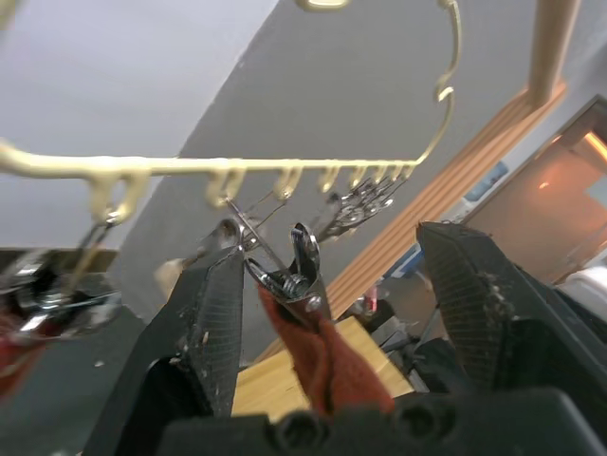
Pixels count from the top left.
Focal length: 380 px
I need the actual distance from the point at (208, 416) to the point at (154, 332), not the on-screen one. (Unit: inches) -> 0.7
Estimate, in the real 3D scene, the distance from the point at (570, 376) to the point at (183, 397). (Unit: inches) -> 2.6
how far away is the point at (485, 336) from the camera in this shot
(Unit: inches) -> 2.8
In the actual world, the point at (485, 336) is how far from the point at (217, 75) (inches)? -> 41.5
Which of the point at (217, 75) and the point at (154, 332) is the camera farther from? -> point at (217, 75)
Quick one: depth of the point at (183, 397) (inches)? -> 2.6
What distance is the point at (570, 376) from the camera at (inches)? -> 2.4
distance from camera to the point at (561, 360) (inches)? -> 2.5
